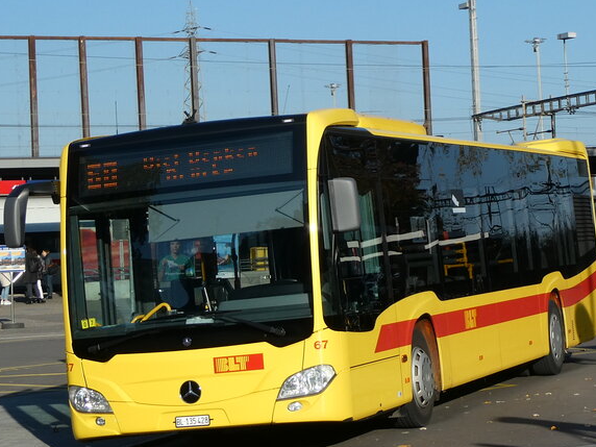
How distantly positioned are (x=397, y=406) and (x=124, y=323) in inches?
102

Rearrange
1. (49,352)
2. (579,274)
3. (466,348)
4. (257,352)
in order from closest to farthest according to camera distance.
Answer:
(257,352), (466,348), (579,274), (49,352)

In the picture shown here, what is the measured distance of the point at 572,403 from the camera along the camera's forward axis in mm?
14650

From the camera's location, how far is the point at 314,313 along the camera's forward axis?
38.3 ft

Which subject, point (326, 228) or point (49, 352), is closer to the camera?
point (326, 228)

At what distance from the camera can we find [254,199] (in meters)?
12.0

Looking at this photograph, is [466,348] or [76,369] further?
[466,348]

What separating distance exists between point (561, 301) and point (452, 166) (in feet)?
13.2

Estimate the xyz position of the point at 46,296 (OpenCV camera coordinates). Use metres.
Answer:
(-9.09, 2.63, 52.70)

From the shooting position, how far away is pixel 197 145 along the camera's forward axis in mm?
12173

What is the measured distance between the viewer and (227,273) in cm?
1190

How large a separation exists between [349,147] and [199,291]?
1.90 metres

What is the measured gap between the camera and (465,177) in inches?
610

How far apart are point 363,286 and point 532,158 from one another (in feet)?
20.7

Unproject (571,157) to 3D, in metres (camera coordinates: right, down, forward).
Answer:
(3.86, -0.93, 20.33)

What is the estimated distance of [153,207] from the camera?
39.9 ft

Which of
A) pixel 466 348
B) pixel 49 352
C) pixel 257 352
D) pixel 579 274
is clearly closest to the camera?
pixel 257 352

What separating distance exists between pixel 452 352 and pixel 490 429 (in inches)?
56.1

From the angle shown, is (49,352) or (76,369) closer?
(76,369)

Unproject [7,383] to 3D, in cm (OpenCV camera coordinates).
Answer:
(-407, 225, 2051)

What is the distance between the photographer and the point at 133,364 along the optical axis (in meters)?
12.0

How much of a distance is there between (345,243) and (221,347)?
1390mm

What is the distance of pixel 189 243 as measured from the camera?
11940 mm
